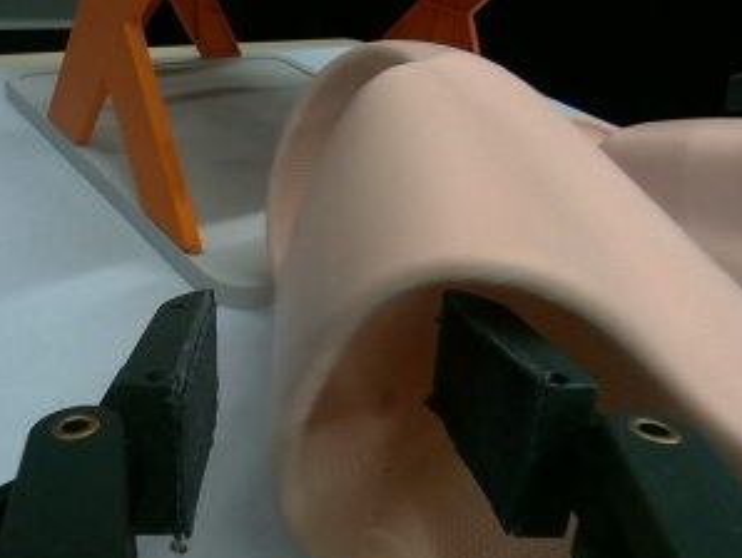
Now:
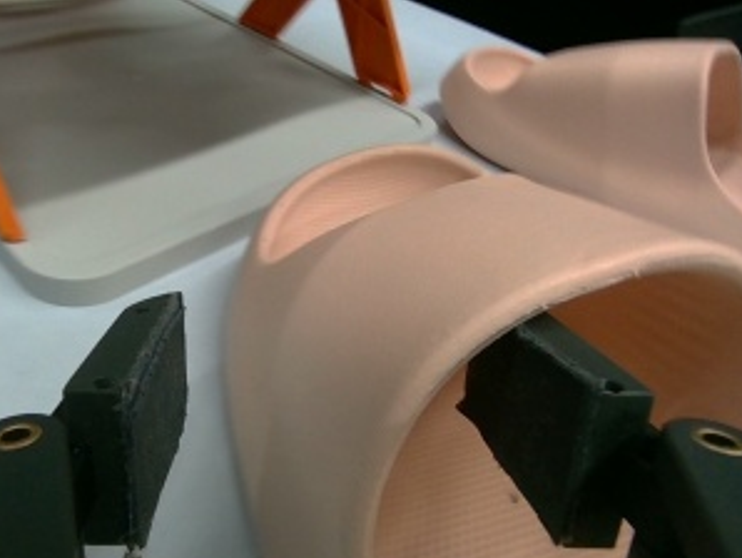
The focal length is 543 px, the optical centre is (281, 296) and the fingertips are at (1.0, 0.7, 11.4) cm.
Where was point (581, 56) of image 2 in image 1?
[659, 129]
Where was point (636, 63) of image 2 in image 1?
[712, 137]
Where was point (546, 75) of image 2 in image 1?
[626, 144]
